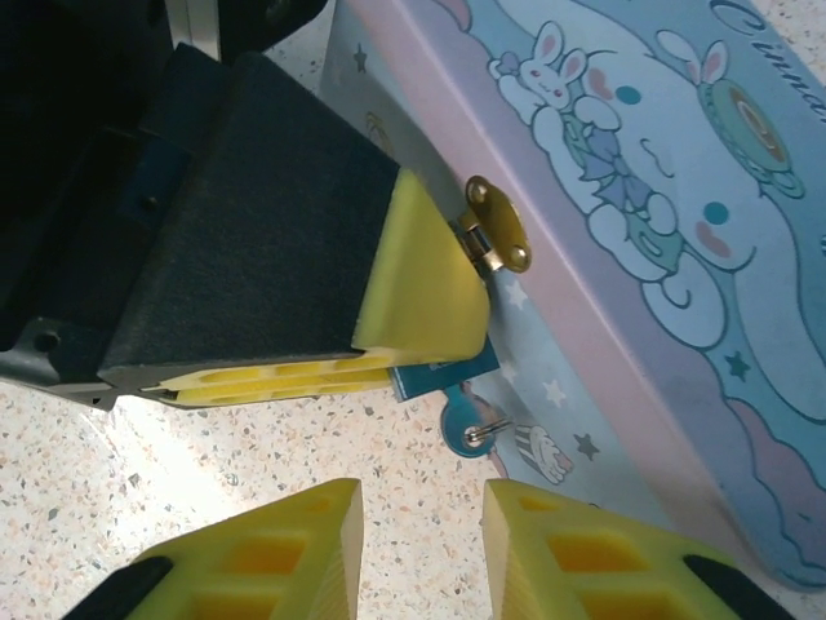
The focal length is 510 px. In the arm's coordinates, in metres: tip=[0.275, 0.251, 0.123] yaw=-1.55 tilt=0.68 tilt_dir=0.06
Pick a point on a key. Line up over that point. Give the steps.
Key: pixel (465, 433)
Going straight down, the gripper lands at: (429, 464)
Error right in the image ≈ 0.009 m
Error up in the image ≈ 0.013 m
Image right, in the arm's axes = (cos(yaw), sin(yaw)) = (cos(-1.55), sin(-1.55)) = (0.021, -1.000)
Image up, in the arm's axes = (-sin(yaw), cos(yaw)) = (1.000, 0.021)
Move = error right × image right + error up × image up = 0.009 × (0.021, -1.000) + 0.013 × (1.000, 0.021) = (0.013, -0.009) m
New position = tip + move = (0.275, 0.251) + (0.013, -0.009) = (0.288, 0.242) m
Distance to move = √(0.013² + (-0.009)²) = 0.016 m
Lined up before moving (within 0.02 m)? 0.016 < 0.02, so yes
